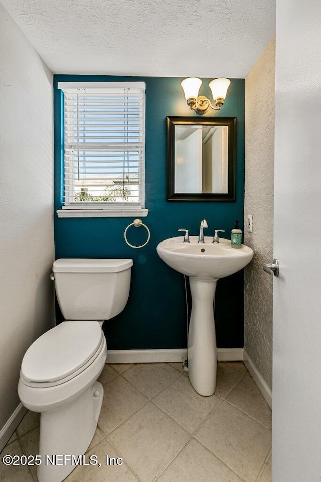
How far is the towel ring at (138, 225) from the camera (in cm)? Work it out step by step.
Edges: (137, 219), (137, 249)
Physical size ≈ 21.5 cm
Size in pixels = 249 - 219 = 30 px
Focal length ≈ 220 px
Depth = focal length * physical size / size in pixels = 220 * 21.5 / 30 = 157.7 cm
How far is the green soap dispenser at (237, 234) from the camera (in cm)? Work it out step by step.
Edges: (237, 220), (236, 247)
Physical size ≈ 17.5 cm
Size in pixels = sqrt((237 - 236)^2 + (247 - 220)^2) = 27 px
Depth = focal length * physical size / size in pixels = 220 * 17.5 / 27 = 142.6 cm
